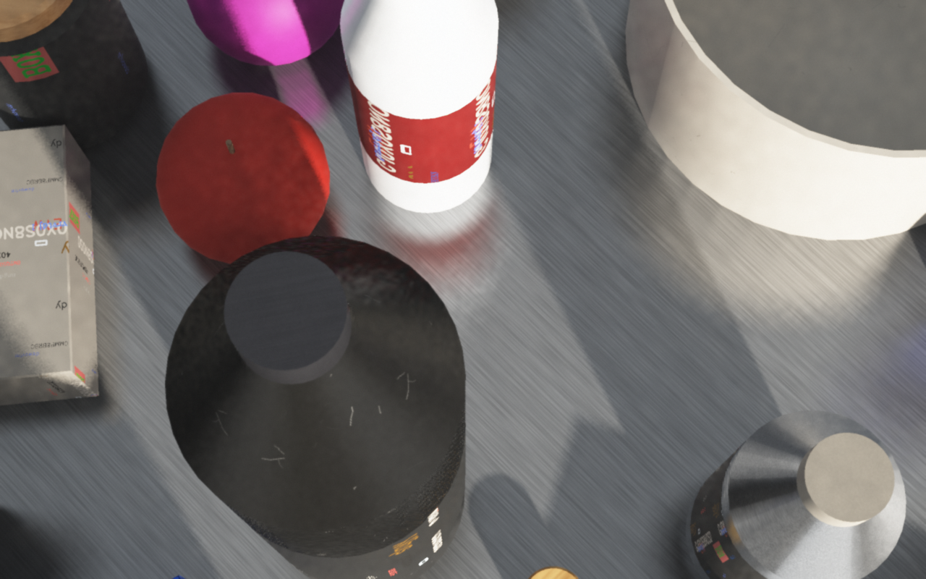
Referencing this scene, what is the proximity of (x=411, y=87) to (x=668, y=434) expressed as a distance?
0.208 metres

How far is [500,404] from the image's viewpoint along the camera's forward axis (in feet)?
2.248

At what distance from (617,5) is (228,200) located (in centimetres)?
22.0

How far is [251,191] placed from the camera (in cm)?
64.2

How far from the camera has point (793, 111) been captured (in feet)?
2.357

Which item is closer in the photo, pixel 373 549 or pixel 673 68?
pixel 373 549

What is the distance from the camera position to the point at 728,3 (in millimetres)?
733

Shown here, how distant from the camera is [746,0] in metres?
0.734

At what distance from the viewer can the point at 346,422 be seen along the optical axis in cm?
40.8

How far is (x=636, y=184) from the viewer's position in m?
0.713

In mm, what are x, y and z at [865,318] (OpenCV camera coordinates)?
(182, 13, 696)

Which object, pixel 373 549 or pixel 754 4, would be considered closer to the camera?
pixel 373 549

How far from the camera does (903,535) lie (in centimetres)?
67.0

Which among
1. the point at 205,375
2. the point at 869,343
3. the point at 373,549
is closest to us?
the point at 205,375

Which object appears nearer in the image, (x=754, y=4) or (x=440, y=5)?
(x=440, y=5)

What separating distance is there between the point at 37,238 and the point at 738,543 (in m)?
0.317

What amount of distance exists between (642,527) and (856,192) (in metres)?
0.170

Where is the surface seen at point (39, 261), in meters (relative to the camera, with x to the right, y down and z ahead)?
(-0.179, -0.012, 0.652)

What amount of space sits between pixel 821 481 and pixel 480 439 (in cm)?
20.1

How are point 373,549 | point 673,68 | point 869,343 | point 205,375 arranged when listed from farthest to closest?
point 869,343
point 673,68
point 373,549
point 205,375

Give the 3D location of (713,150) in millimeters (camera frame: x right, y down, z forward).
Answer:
(108, -60, 664)

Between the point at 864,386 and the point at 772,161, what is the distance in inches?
4.77

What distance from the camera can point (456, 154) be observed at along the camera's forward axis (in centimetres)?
64.6
